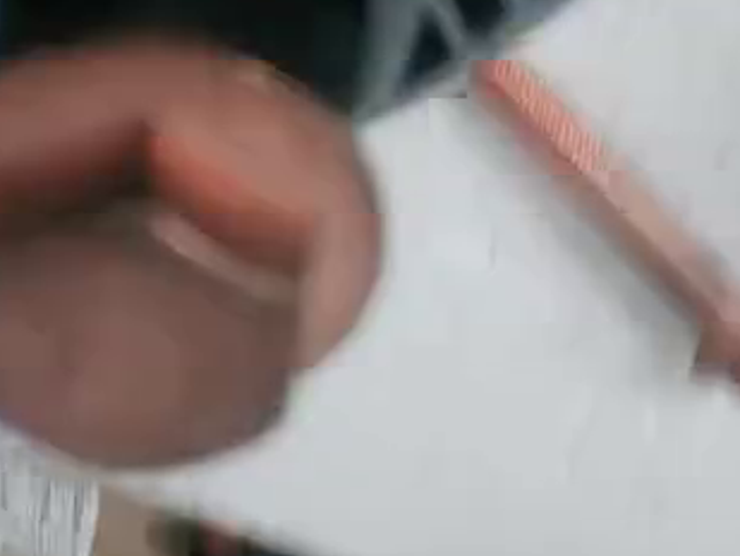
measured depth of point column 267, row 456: 0.348m
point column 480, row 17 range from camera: 0.086m
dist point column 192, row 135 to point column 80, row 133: 0.007m
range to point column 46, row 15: 0.081m
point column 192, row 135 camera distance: 0.066m
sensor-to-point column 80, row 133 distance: 0.067m
